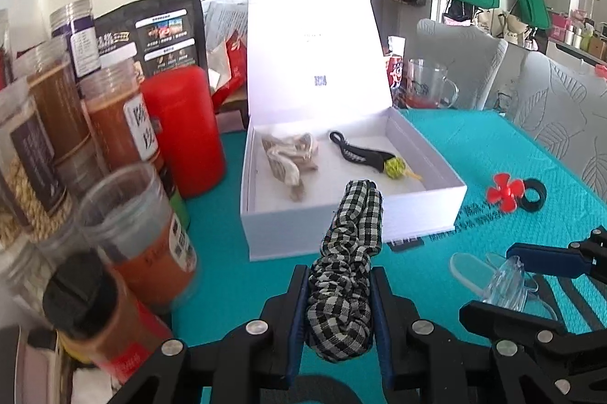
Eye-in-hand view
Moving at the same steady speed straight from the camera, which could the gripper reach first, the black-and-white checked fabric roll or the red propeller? The black-and-white checked fabric roll.
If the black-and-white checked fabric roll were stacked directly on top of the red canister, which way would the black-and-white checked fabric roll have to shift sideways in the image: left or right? Left.
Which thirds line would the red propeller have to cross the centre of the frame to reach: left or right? Left.
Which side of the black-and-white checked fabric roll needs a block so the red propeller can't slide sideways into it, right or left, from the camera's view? Right.
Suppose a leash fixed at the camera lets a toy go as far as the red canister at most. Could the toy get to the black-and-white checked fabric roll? Yes.
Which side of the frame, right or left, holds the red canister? Left.
